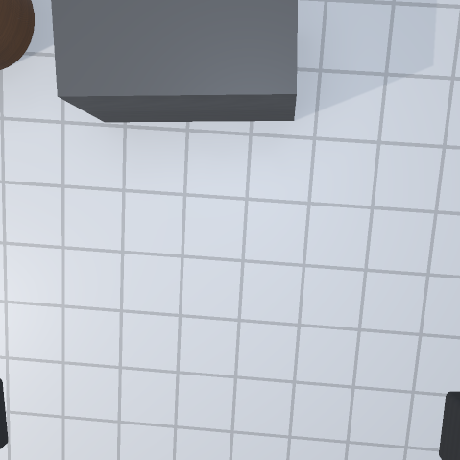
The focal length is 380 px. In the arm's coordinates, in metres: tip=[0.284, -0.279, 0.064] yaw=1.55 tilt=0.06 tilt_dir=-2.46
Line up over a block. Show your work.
Block: pixel (178, 59)
Where the gripper would land: (259, 301)
Error right in the picture ~ -0.037 m
Error up in the picture ~ 0.119 m
Picture right, in the arm's axes = (cos(yaw), sin(yaw)) = (cos(1.55), sin(1.55)) = (0.021, 1.000)
Picture up, in the arm's axes = (-sin(yaw), cos(yaw)) = (-1.000, 0.021)
Move = error right * picture right + error up * picture up = -0.037 * (0.021, 1.000) + 0.119 * (-1.000, 0.021) = (-0.120, -0.035) m
Target = tip + move = (0.284, -0.279) + (-0.120, -0.035) = (0.164, -0.314) m
Length of the move = sqrt((-0.120)**2 + (-0.035)**2) = 0.125 m
Already lined up (within 0.02 m)? 0.125 >= 0.02, so no
